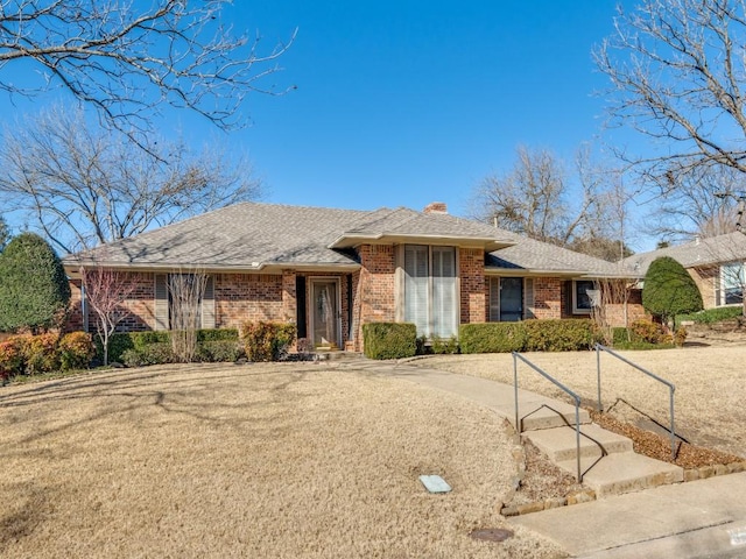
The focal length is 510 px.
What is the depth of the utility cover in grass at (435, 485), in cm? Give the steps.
Edge pixels: (419, 477), (451, 490)
True size ~ 33.3 cm
Apparent size = sqrt((451 - 419)**2 + (490 - 477)**2) = 35 px
Distance from the camera = focal length * true size / apparent size = 510 * 33.3 / 35 = 485.2 cm
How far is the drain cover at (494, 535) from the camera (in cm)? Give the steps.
Edge pixels: (470, 533), (513, 535)
True size ~ 34.2 cm
Apparent size = sqrt((513 - 470)**2 + (535 - 533)**2) = 43 px
Distance from the camera = focal length * true size / apparent size = 510 * 34.2 / 43 = 405.6 cm
